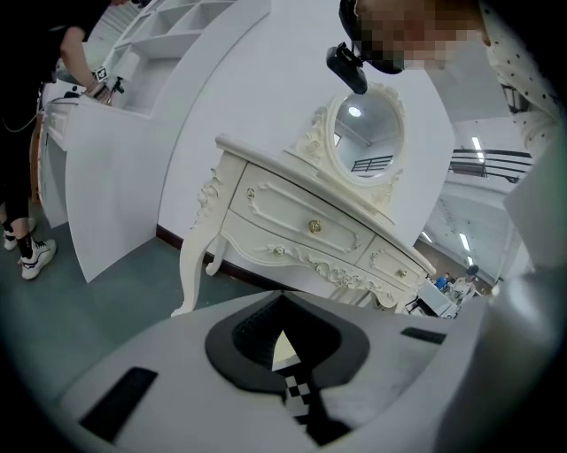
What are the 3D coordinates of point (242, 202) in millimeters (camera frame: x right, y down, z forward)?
(-89, -54, 291)

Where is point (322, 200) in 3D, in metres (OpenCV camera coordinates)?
(0.088, -0.058, 0.289)

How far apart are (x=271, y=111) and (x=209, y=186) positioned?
1.860 feet

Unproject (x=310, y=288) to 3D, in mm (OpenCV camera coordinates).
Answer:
(211, 471, 944)

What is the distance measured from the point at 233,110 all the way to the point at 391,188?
0.99 meters

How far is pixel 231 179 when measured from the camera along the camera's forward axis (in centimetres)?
28.1

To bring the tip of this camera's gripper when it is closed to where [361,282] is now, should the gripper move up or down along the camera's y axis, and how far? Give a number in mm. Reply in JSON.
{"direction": "down", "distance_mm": 135}

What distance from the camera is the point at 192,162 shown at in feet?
2.04

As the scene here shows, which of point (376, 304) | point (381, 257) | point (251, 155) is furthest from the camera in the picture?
point (376, 304)

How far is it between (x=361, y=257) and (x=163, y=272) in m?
0.98

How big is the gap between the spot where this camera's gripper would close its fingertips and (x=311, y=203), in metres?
0.21

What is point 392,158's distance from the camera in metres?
0.62

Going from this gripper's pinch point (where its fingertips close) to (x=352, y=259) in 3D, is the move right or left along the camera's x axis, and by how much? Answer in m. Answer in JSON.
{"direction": "right", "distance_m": 0.202}

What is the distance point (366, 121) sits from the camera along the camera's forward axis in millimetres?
581

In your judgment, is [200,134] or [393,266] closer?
[393,266]

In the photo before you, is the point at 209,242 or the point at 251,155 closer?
the point at 251,155

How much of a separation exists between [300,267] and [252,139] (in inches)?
32.09

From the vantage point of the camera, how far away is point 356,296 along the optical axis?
998mm

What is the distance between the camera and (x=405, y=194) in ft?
2.27

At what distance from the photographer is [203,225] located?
1.017ft

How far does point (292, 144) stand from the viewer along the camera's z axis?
23.87 inches

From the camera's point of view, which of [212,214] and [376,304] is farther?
[376,304]

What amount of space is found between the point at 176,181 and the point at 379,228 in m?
0.99

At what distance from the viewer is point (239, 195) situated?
29.0 cm

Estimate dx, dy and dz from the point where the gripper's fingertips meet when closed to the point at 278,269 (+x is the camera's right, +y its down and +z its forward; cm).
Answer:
(-3.3, 23.5, 76.4)

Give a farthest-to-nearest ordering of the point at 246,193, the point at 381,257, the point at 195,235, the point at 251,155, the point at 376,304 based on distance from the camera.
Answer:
1. the point at 376,304
2. the point at 381,257
3. the point at 195,235
4. the point at 246,193
5. the point at 251,155

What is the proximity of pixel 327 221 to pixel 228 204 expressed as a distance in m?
0.24
